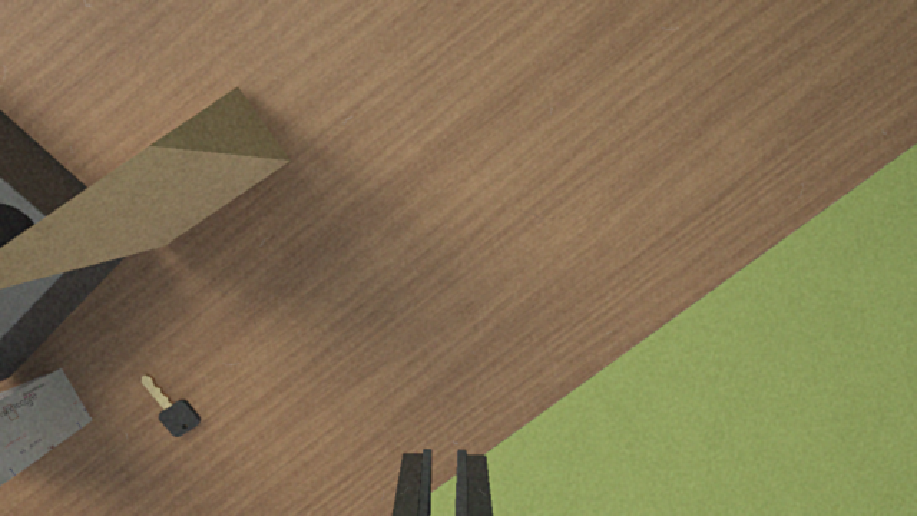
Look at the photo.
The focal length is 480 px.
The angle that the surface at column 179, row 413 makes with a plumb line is 89 deg.
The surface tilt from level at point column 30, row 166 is 90 deg.
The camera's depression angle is 80 deg.
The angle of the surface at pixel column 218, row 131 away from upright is 0 deg.
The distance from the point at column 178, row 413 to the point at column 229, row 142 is 0.207 metres.
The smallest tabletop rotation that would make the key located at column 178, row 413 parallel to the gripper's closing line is 56 deg.
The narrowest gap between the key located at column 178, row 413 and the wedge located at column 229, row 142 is 0.089 metres.
